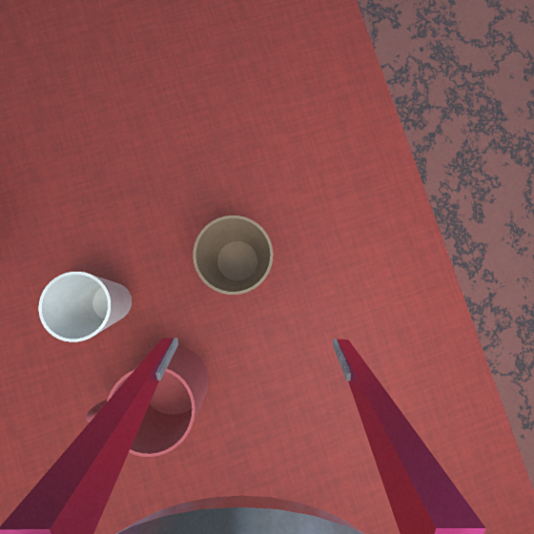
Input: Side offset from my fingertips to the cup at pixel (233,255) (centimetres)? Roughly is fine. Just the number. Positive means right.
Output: -4
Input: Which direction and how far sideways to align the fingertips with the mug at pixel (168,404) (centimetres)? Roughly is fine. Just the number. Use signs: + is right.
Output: -12
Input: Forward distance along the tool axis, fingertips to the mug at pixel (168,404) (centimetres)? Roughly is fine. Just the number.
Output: 15
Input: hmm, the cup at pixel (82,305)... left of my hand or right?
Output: left
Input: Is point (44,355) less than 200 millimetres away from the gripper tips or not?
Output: No.
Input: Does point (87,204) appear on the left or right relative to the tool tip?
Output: left
